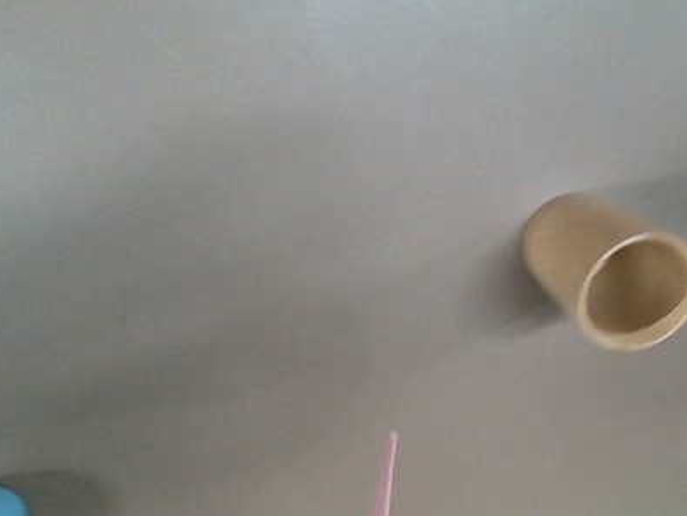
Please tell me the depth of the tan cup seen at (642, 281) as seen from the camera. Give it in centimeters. 48.7
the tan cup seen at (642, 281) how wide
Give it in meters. 0.077
